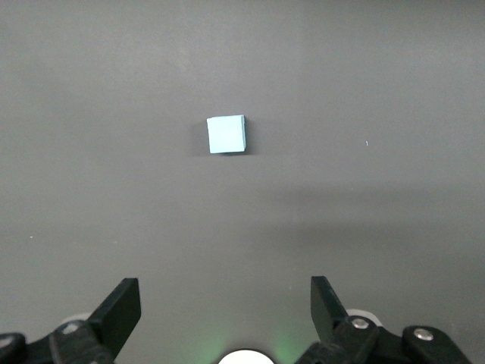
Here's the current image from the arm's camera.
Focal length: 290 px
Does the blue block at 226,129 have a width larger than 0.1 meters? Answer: no
